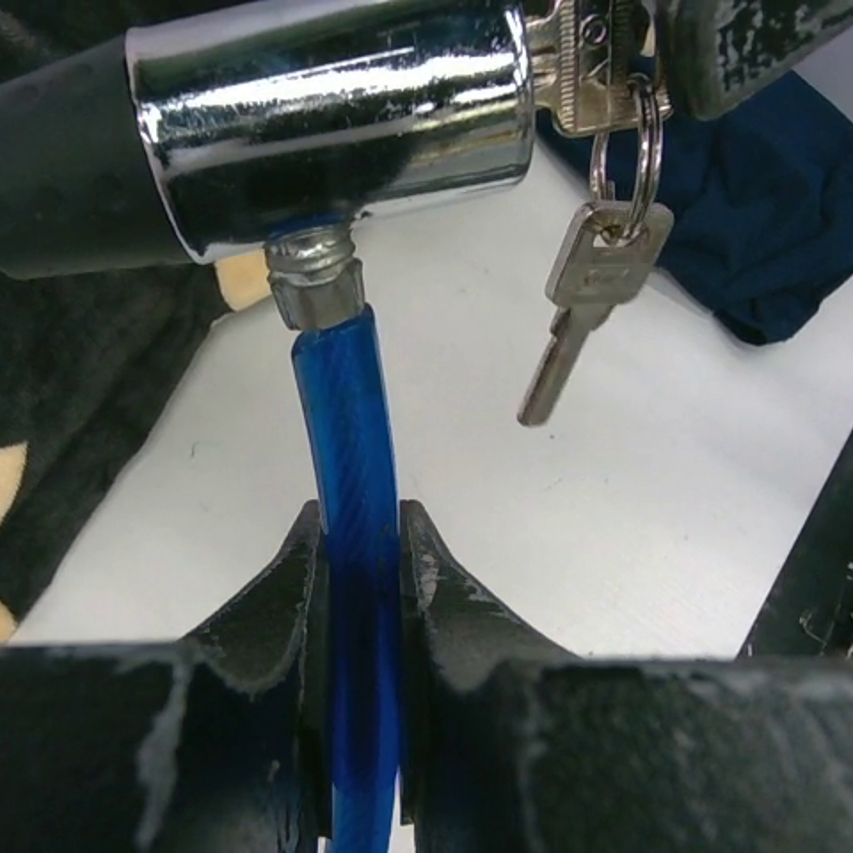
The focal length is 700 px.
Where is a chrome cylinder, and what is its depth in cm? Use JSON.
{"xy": [294, 114], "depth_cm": 6.6}
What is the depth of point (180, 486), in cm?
39.5
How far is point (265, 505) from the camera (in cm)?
39.3
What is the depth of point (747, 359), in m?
0.46
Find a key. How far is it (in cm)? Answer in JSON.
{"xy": [599, 274], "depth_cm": 10.1}
